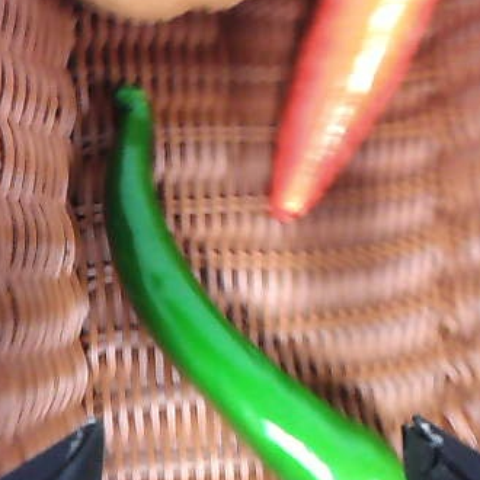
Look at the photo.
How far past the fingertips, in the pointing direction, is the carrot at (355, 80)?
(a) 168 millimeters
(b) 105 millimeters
b
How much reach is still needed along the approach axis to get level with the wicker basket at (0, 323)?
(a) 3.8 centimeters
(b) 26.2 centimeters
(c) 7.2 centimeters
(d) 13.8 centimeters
a
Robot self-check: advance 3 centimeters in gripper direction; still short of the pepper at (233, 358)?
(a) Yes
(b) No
a
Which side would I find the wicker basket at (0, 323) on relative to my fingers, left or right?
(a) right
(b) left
b
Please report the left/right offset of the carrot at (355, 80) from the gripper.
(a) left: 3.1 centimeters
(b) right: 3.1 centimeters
b
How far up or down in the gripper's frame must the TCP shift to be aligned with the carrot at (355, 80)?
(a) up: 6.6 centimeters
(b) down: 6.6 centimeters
a
